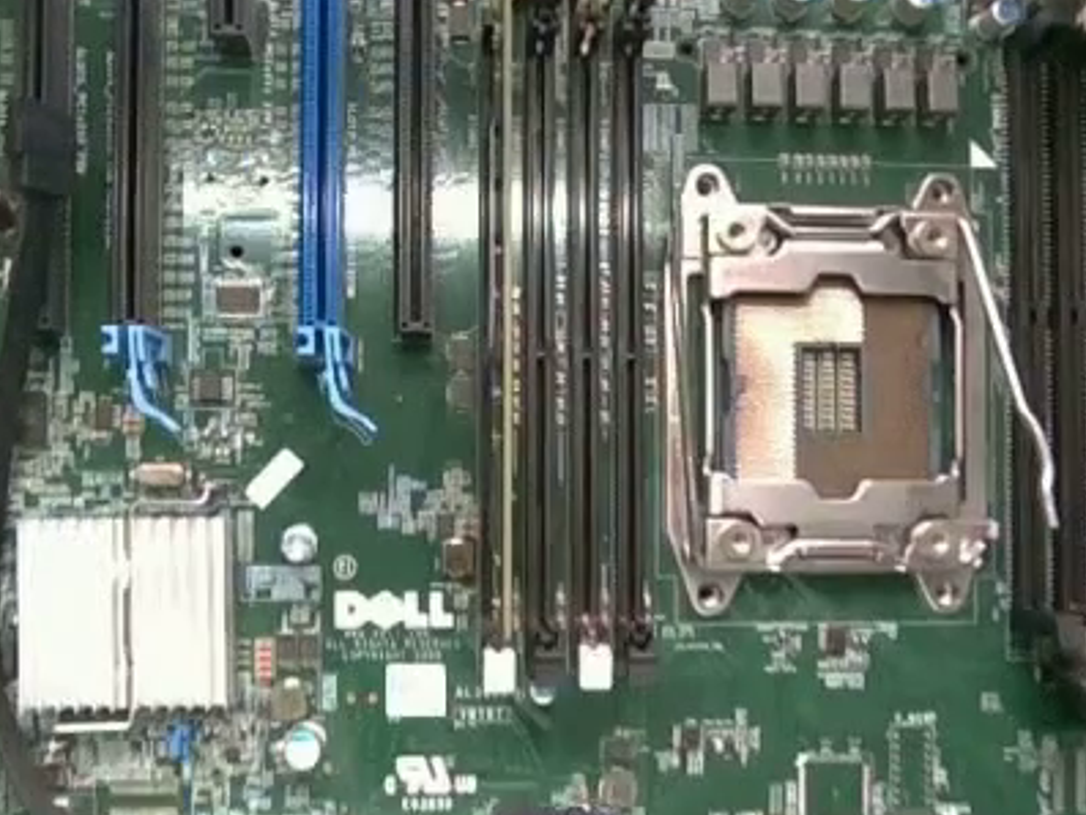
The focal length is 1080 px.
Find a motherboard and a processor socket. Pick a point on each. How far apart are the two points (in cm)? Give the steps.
Motherboard: pixel (614, 362), depth: about 24.5 cm
Processor socket: pixel (827, 356), depth: about 24.7 cm
Offset across the image: about 4.9 cm
Depth offset = 24.7 - 24.5 = 0.2 cm
Distance = sqrt(offset across the image^2 + depth offset^2) = sqrt(4.9^2 + 0.2^2) = 4.9 cm
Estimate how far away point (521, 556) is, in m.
0.241
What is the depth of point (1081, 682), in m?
0.232
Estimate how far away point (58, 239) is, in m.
0.237
